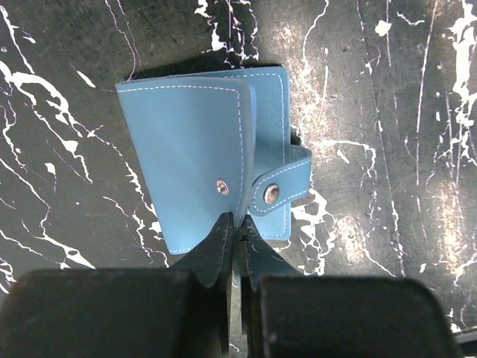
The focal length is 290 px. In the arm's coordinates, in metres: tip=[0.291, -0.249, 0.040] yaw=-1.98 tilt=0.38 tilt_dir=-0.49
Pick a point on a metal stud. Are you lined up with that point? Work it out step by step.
Metal stud: pixel (272, 192)
Spot straight below the gripper: (235, 191)
Gap right in the image ≈ 0.017 m
Gap up in the image ≈ 0.021 m
Image right, in the arm's axes = (cos(yaw), sin(yaw)) = (cos(-1.98), sin(-1.98)) = (-0.398, -0.917)
Image up, in the arm's axes = (-sin(yaw), cos(yaw)) = (0.917, -0.398)
Move = gap right × image right + gap up × image up = 0.017 × (-0.398, -0.917) + 0.021 × (0.917, -0.398) = (0.012, -0.024) m
Goal = tip + move = (0.291, -0.249) + (0.012, -0.024) = (0.303, -0.273) m
Distance to move = √(0.012² + (-0.024)²) = 0.027 m
Lined up (within 0.02 m)? 0.027 ≥ 0.02, so no
